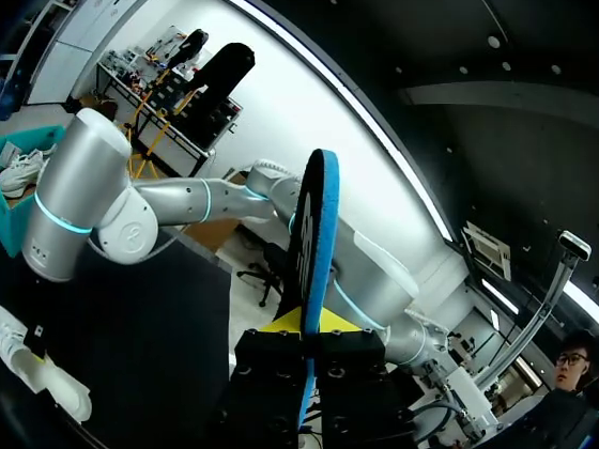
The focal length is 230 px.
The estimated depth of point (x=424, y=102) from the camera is 7.0 feet.
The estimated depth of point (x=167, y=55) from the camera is 6.9 feet.
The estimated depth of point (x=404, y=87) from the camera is 7.4 feet.
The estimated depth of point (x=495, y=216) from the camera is 9.5 feet.
